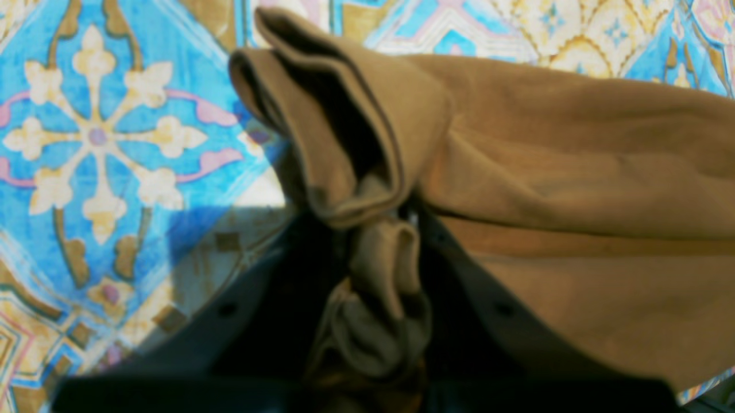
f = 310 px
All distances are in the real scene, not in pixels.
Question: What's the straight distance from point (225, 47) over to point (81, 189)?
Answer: Best guess: 0.055 metres.

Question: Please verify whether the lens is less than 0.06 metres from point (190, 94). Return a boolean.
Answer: false

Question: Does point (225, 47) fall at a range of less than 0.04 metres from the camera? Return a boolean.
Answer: false

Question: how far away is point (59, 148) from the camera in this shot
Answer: That's 0.081 metres.

